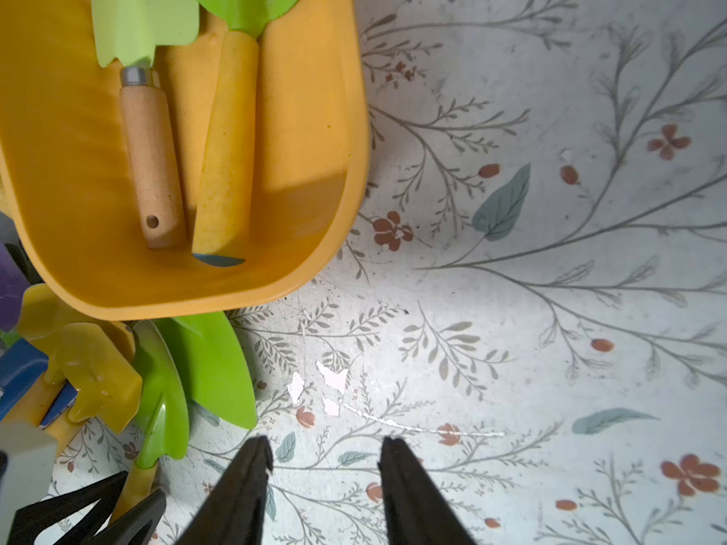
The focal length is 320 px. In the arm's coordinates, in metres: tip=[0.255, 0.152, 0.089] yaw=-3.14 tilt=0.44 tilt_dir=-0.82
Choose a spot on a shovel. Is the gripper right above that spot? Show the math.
Shovel: at (227, 174)
Where the gripper would land: (375, 351)
Error right in the picture ≈ -0.065 m
Error up in the picture ≈ 0.085 m
Picture right, in the arm's axes = (cos(yaw), sin(yaw)) = (cos(-3.14), sin(-3.14)) = (-1.000, -0.002)
Picture up, in the arm's axes = (-sin(yaw), cos(yaw)) = (0.002, -1.000)
Move = error right · picture right + error up · picture up = -0.065 · (-1.000, -0.002) + 0.085 · (0.002, -1.000) = (0.065, -0.085) m
Target = tip + move = (0.255, 0.152) + (0.065, -0.085) = (0.320, 0.067) m
Distance to move = √(0.065² + (-0.085)²) = 0.107 m
Lined up (within 0.02 m)? 0.107 ≥ 0.02, so no
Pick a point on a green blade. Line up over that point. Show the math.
Green blade: at (133, 26)
Where the gripper would land: (375, 351)
Error right in the picture ≈ -0.127 m
Error up in the picture ≈ 0.160 m
Picture right, in the arm's axes = (cos(yaw), sin(yaw)) = (cos(-3.14), sin(-3.14)) = (-1.000, -0.002)
Picture up, in the arm's axes = (-sin(yaw), cos(yaw)) = (0.002, -1.000)
Move = error right · picture right + error up · picture up = -0.127 · (-1.000, -0.002) + 0.160 · (0.002, -1.000) = (0.127, -0.160) m
Target = tip + move = (0.255, 0.152) + (0.127, -0.160) = (0.382, -0.008) m
Distance to move = √(0.127² + (-0.160)²) = 0.204 m
Lined up before the move (within 0.02 m)? 0.204 ≥ 0.02, so no
